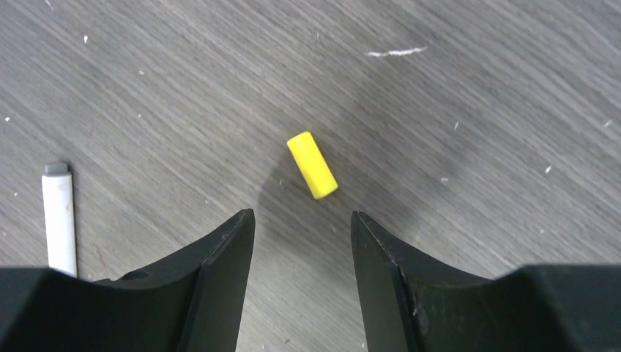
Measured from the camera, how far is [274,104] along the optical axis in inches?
6.00

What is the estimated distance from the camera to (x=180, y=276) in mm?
72

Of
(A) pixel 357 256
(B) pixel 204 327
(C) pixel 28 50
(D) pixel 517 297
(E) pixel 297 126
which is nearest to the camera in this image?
(D) pixel 517 297

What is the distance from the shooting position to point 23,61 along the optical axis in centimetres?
17.5

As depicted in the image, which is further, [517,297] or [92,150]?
[92,150]

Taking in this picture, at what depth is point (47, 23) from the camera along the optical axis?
168 millimetres

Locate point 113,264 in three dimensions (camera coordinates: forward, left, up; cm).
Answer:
(18.8, 11.6, -5.1)

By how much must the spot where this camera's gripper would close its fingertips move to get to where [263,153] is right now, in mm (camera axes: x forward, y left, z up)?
(9, 19, 31)

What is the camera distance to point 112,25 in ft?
0.53

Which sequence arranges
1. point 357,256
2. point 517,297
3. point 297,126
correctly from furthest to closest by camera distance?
point 297,126, point 357,256, point 517,297

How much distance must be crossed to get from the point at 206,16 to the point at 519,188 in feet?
0.54

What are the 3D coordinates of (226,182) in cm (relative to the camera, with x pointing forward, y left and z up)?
(16.4, 4.2, -0.1)

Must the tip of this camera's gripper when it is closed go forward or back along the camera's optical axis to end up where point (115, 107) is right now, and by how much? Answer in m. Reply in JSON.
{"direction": "forward", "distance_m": 0.020}

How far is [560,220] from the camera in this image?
13.8cm

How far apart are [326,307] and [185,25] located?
159 mm

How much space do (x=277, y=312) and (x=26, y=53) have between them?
0.20 meters

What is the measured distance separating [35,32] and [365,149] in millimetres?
188

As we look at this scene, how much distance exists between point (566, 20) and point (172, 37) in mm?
173

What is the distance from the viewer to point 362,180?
0.15m

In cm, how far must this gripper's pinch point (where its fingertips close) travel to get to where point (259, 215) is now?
2.6

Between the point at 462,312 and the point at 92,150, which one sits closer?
the point at 462,312

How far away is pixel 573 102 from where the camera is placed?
129 millimetres

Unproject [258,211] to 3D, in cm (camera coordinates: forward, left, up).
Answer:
(16.4, 2.5, -1.6)

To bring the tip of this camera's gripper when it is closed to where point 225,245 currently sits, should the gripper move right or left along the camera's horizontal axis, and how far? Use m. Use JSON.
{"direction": "left", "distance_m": 0.023}

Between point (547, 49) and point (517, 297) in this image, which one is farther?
point (547, 49)

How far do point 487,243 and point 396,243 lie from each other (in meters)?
0.07

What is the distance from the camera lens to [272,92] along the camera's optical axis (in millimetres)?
152
